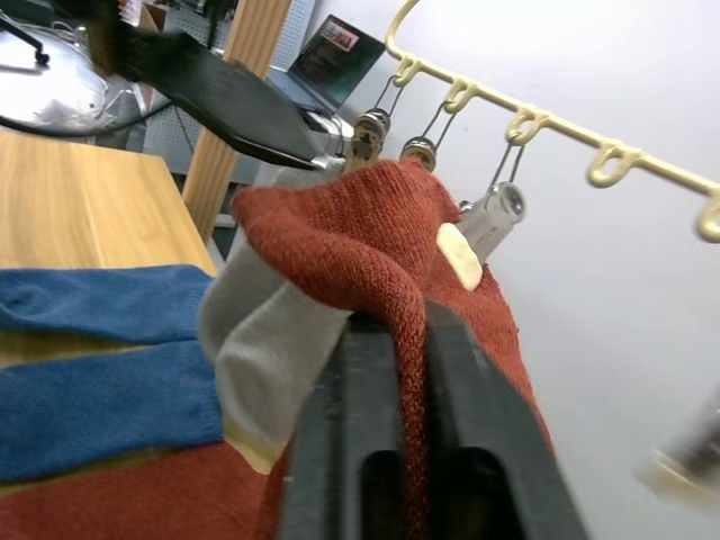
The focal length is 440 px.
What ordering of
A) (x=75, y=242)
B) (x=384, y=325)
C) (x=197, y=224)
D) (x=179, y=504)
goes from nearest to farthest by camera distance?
(x=384, y=325) → (x=179, y=504) → (x=75, y=242) → (x=197, y=224)

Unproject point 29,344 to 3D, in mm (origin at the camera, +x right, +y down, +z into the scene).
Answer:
(-213, 50, 279)

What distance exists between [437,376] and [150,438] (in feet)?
0.818

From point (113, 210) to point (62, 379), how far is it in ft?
0.715

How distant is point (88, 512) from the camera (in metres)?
0.211

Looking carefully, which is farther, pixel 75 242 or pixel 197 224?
pixel 197 224

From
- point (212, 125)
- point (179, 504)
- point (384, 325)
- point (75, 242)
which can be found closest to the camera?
point (384, 325)

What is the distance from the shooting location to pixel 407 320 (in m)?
0.073

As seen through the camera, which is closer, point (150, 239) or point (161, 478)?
point (161, 478)

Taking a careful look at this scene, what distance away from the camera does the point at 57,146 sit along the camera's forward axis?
475 millimetres

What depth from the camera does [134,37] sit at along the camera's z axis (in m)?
0.157

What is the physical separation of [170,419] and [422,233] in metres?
0.236

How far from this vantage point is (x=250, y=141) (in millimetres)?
144

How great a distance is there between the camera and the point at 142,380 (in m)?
0.284

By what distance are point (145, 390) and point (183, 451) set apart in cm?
4.8

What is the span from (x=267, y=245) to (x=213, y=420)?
22.7 cm

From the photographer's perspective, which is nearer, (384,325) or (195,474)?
(384,325)

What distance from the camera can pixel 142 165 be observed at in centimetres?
52.1

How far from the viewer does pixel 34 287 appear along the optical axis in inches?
11.99

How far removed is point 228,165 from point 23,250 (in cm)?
21.7

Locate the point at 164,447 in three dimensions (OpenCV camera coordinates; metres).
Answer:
(-0.117, 0.108, 0.260)

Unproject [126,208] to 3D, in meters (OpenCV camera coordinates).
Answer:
(-0.236, -0.058, 0.439)

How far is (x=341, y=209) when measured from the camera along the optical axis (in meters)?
0.105
